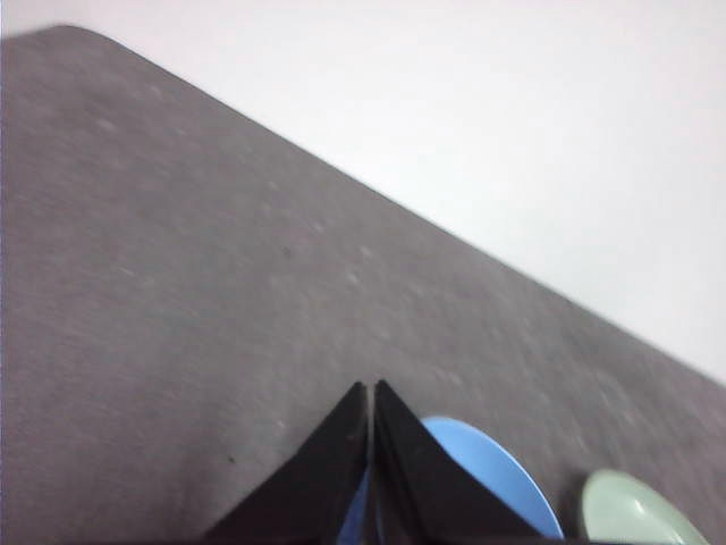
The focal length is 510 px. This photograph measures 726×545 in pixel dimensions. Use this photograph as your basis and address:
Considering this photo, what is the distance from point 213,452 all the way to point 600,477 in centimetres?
36.2

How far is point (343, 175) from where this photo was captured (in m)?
0.75

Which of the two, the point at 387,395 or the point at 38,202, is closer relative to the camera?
the point at 387,395

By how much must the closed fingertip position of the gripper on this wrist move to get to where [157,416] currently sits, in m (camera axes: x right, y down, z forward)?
(-0.129, 0.056, 0.186)

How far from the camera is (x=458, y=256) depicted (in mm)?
770

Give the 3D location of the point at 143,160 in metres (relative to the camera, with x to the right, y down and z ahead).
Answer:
(-0.218, -0.108, 0.495)

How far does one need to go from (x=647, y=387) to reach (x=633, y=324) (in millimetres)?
178

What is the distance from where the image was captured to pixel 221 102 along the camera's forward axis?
0.70 metres

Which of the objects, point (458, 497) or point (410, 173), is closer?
point (458, 497)

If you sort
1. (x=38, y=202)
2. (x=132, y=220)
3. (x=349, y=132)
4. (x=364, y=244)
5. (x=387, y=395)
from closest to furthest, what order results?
(x=387, y=395), (x=38, y=202), (x=132, y=220), (x=364, y=244), (x=349, y=132)

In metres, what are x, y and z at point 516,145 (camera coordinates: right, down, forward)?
(0.207, -0.182, 0.738)

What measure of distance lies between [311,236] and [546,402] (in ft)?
1.06

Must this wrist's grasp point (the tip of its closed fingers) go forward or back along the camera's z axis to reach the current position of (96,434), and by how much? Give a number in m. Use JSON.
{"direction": "forward", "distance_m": 0.158}

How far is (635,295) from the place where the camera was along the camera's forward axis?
2.963 ft

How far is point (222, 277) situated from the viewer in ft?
1.42

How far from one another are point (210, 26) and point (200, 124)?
13.0cm

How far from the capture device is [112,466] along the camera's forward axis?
10.77 inches

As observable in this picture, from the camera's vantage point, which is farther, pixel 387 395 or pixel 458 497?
pixel 387 395

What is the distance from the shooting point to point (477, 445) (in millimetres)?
377

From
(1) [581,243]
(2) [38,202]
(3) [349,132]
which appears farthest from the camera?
(1) [581,243]

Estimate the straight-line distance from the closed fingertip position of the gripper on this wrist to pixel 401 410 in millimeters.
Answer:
18

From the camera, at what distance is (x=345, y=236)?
612 mm

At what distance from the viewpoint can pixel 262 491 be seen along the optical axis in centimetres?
7.8

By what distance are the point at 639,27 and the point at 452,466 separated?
73.8 cm

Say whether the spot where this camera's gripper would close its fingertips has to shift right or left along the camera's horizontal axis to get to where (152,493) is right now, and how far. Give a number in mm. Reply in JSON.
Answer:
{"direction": "left", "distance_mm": 117}

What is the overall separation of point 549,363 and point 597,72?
1.275 ft

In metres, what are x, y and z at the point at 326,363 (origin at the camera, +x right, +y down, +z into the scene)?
(-0.038, 0.075, 0.426)
